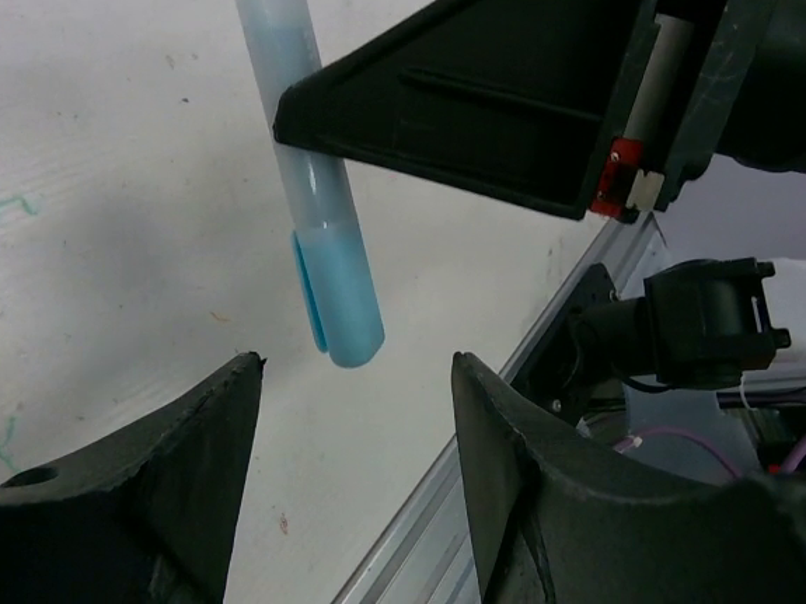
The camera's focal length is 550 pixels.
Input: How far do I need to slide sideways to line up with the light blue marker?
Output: The left-right offset of the light blue marker with respect to the end effector is 2.2 centimetres left.
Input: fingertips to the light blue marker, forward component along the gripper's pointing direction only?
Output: The fingertips would draw level with the light blue marker after a forward move of 6.1 centimetres.
